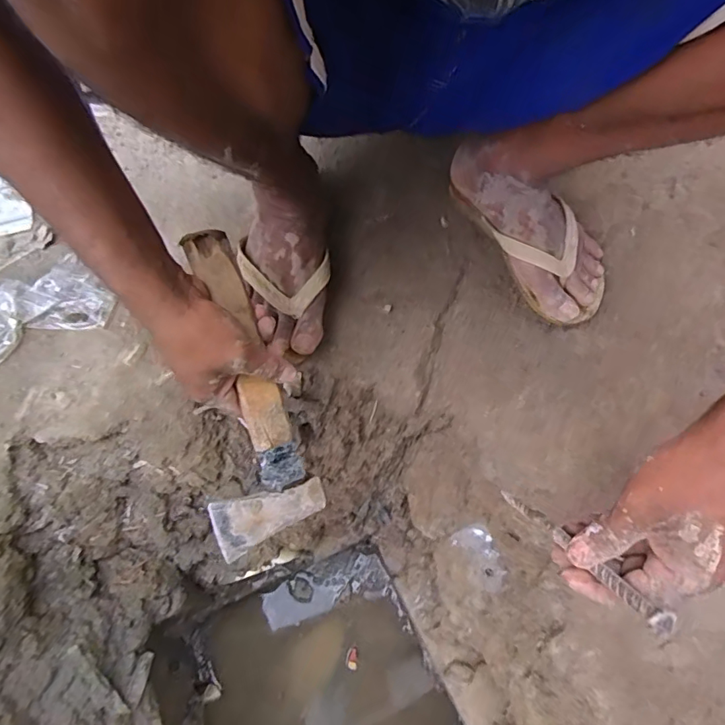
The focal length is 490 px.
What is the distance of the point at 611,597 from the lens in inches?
11.98

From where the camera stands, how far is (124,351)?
52.4 centimetres

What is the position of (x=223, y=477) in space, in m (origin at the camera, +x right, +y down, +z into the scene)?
(-0.157, 0.129, 0.552)

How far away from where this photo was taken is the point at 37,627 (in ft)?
1.64

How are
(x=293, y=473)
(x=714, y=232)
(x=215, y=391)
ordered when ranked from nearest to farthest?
(x=215, y=391) → (x=293, y=473) → (x=714, y=232)

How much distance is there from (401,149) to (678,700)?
63.1cm

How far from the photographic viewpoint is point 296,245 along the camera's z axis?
49.7cm

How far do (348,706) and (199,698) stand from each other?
24.9cm

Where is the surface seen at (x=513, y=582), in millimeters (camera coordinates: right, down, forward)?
(161, 236, 524)

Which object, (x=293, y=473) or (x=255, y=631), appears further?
(x=255, y=631)

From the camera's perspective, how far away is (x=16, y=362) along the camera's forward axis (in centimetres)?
51.6

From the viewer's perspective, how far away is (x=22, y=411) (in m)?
0.50

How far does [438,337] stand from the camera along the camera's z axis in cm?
55.8

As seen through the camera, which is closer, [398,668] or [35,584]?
[35,584]

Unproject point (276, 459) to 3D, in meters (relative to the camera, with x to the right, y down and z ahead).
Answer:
(-0.076, 0.086, 0.434)

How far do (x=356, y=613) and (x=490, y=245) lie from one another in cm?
68.1

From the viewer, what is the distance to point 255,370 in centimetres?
39.6

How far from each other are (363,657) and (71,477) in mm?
605

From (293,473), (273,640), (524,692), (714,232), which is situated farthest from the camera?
(273,640)

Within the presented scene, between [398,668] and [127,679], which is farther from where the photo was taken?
[398,668]

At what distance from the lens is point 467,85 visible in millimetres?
400

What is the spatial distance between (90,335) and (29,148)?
10.56 inches

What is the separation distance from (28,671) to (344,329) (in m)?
0.46
